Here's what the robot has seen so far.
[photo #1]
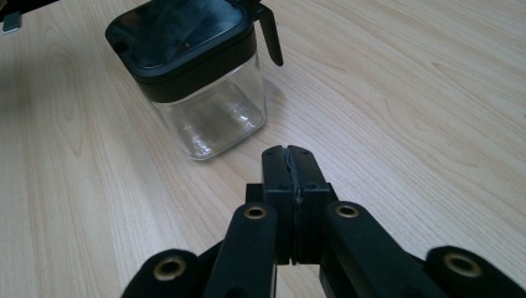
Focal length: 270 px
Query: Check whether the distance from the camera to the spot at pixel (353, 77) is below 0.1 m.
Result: nope
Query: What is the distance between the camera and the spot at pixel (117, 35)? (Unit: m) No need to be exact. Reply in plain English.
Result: It's 0.15 m away.
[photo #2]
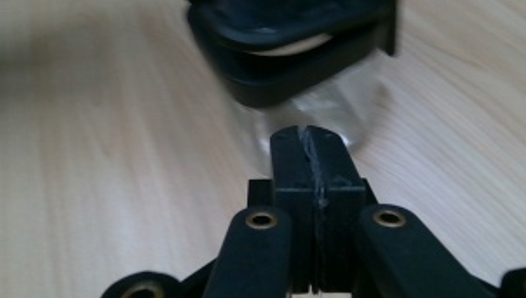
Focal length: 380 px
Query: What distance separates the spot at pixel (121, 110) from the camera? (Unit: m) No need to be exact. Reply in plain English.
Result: Its depth is about 0.26 m.
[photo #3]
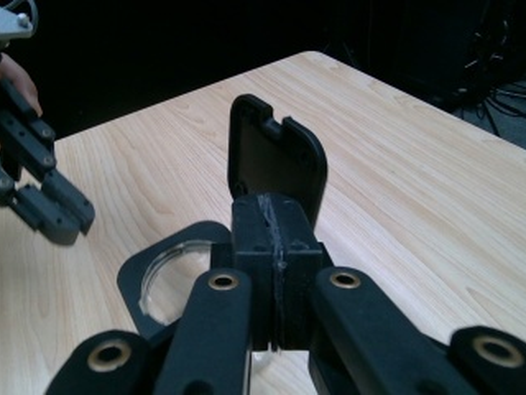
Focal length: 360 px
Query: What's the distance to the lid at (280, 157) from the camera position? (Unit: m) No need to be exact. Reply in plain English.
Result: I'd estimate 0.18 m.
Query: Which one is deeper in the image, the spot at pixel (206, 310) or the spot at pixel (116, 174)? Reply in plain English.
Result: That would be the spot at pixel (116, 174).
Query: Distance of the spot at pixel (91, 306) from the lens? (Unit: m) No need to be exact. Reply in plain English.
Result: Around 0.28 m.
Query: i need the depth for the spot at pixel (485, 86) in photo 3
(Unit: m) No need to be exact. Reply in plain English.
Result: Estimated at 1.73 m.
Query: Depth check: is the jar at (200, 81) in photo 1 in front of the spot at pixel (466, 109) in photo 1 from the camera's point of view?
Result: yep
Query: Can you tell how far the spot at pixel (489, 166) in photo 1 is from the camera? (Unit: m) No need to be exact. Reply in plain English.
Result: About 0.17 m from the camera.
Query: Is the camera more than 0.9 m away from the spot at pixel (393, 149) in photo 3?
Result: nope
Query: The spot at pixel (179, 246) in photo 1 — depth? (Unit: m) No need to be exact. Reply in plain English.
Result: The depth is 0.17 m.
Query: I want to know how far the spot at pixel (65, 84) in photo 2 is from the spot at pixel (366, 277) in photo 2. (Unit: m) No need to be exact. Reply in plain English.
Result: 0.28 m or so.
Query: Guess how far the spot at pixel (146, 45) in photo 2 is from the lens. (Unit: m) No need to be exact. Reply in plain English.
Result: Roughly 0.30 m.
